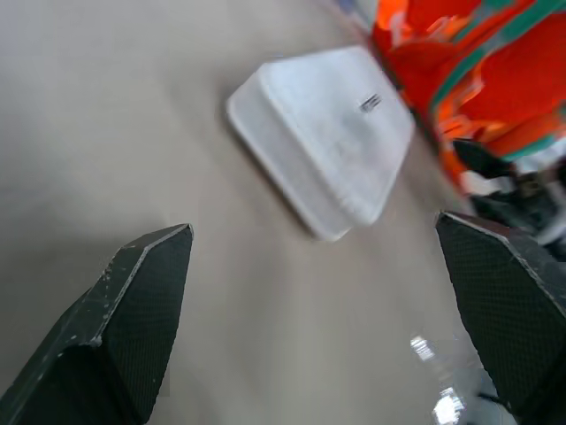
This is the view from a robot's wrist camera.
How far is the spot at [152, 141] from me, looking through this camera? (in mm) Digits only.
120
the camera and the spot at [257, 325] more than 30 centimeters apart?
no
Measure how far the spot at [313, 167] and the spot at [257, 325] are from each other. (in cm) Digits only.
7
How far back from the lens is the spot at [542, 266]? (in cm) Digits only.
6
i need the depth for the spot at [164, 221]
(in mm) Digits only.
108
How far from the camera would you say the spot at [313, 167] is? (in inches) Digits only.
6
